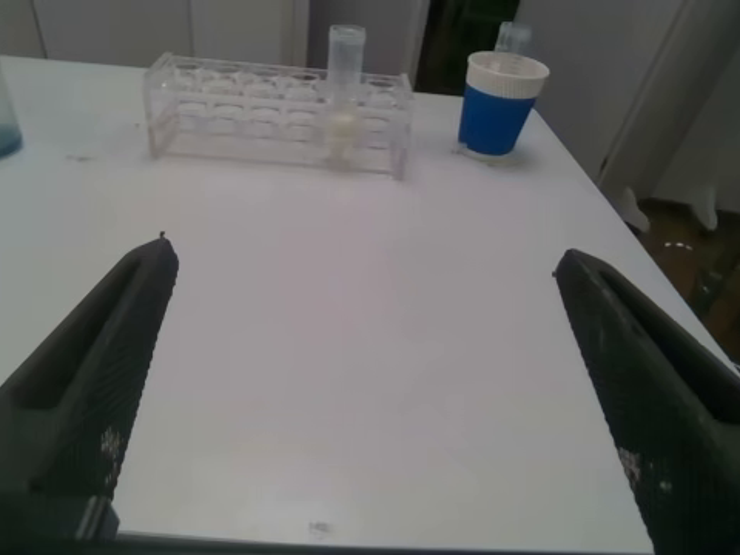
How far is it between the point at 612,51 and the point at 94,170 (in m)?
1.486

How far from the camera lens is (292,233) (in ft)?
1.277

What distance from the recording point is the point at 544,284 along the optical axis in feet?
1.259

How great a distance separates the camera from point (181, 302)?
314 millimetres

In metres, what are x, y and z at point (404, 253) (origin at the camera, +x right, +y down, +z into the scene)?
(0.026, -0.018, 0.389)

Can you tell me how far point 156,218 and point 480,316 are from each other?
25.6 centimetres

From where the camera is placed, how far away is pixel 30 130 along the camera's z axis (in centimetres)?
46.3

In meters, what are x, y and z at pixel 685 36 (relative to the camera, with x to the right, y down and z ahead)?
(0.853, -0.656, 1.438)

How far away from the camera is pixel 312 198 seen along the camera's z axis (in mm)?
433

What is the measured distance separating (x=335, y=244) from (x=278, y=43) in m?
0.808

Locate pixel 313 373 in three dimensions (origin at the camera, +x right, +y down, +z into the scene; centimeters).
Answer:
(-3.3, 5.6, 28.7)

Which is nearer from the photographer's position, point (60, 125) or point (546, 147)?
point (60, 125)

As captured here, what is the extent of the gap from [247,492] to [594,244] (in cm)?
34.5

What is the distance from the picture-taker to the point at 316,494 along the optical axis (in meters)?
0.232

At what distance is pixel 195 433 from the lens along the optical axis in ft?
0.805

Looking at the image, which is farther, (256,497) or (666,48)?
(666,48)

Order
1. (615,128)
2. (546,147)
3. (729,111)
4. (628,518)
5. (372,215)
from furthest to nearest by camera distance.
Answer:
1. (729,111)
2. (615,128)
3. (546,147)
4. (372,215)
5. (628,518)

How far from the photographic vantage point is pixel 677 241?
1.797 metres

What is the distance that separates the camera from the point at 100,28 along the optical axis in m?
1.237

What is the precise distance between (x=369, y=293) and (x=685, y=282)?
1.597m

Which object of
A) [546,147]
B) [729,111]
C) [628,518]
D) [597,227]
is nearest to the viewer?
[628,518]

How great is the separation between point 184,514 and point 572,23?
159.8 cm

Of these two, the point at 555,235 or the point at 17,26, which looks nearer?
the point at 555,235
